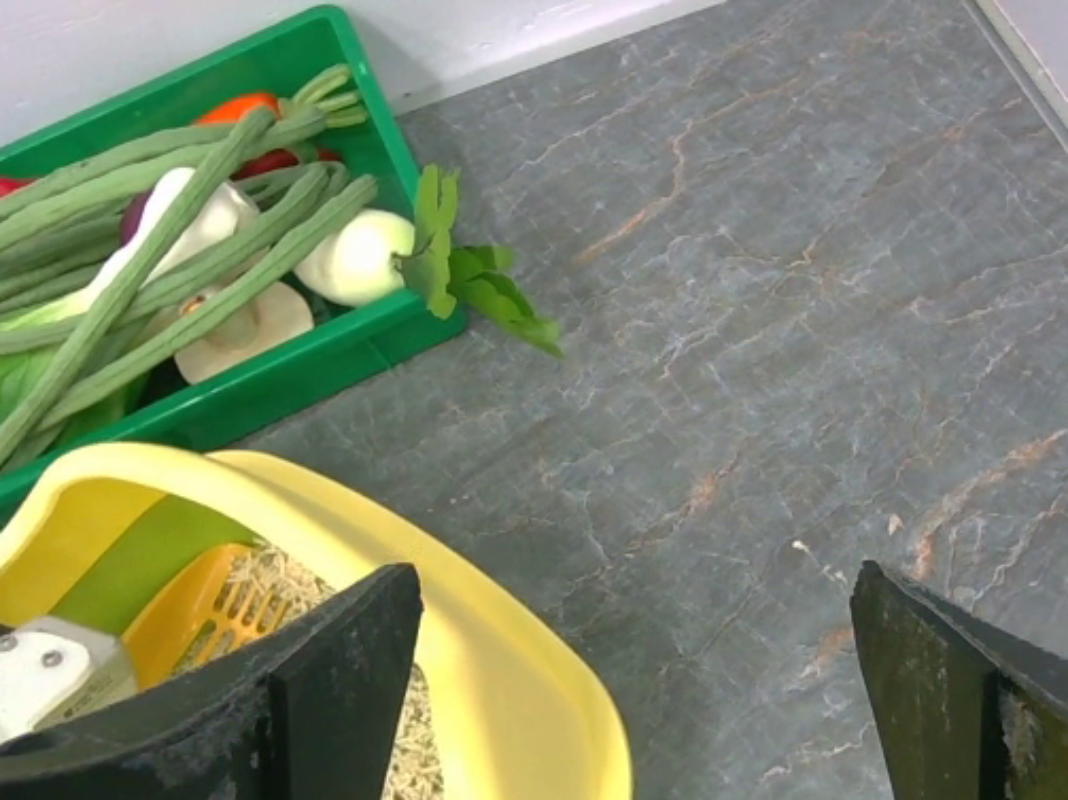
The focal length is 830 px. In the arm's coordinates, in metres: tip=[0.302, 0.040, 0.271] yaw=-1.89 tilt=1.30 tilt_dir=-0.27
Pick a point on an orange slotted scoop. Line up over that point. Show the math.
Orange slotted scoop: at (211, 610)
Going straight down, the gripper lands at: (725, 743)
Gap right in the picture ≈ -0.226 m
Gap up in the picture ≈ 0.055 m
Picture right, in the arm's axes = (cos(yaw), sin(yaw)) = (cos(-1.89), sin(-1.89)) = (-0.314, -0.949)
Picture up, in the arm's axes = (-sin(yaw), cos(yaw)) = (0.949, -0.314)
Move = gap right × picture right + gap up × picture up = -0.226 × (-0.314, -0.949) + 0.055 × (0.949, -0.314) = (0.123, 0.197) m
New position = tip + move = (0.302, 0.040) + (0.123, 0.197) = (0.425, 0.237) m
Length of the move = √(0.123² + 0.197²) = 0.232 m
Lined up to begin with (within 0.02 m)? 0.232 ≥ 0.02, so no
